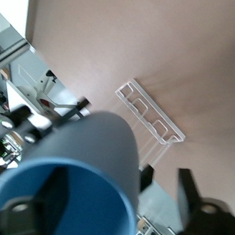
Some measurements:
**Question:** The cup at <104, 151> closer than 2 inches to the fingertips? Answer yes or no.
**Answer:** yes

